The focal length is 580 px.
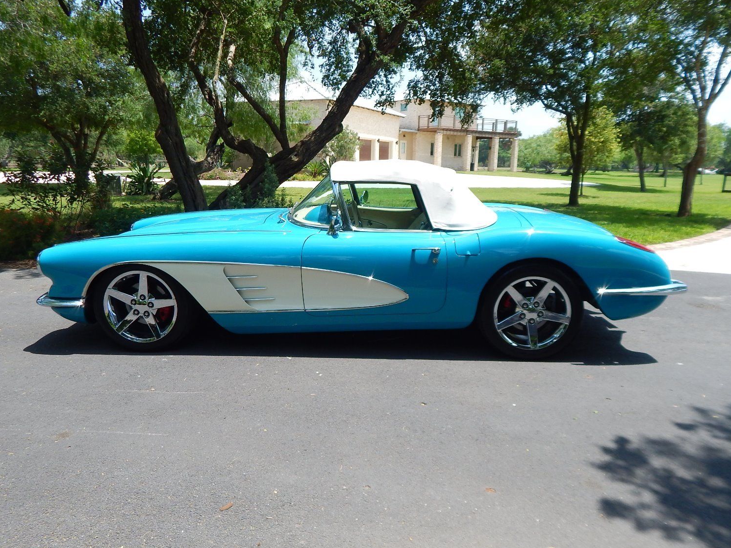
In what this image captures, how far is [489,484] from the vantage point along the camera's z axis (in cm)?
282

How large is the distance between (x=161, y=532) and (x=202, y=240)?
7.99 feet

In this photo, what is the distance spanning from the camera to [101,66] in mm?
17779

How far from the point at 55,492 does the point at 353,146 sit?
108ft

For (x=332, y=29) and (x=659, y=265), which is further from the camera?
(x=332, y=29)

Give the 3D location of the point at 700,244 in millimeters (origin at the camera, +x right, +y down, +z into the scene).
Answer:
(5879, -525, 10140)

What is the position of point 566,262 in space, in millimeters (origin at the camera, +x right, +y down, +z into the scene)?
(1484, -87, 4267)

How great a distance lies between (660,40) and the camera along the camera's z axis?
45.5ft

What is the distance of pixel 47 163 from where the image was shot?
930cm

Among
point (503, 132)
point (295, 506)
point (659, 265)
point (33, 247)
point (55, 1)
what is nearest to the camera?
point (295, 506)

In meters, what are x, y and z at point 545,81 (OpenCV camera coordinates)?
(5.17, -5.52, 16.56)

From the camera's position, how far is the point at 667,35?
45.4ft

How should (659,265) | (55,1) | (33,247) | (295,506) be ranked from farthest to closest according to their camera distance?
(55,1) → (33,247) → (659,265) → (295,506)

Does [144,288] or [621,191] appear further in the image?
[621,191]

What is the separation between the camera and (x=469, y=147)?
178 feet

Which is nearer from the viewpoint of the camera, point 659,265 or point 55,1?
point 659,265

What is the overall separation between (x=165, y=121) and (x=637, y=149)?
97.3ft

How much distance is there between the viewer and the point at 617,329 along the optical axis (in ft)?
17.0

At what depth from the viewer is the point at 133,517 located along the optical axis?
100 inches

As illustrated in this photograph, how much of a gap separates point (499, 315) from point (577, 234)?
2.76 feet

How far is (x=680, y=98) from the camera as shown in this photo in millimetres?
19317

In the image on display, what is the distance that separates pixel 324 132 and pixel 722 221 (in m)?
9.61

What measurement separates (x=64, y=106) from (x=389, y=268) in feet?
52.6
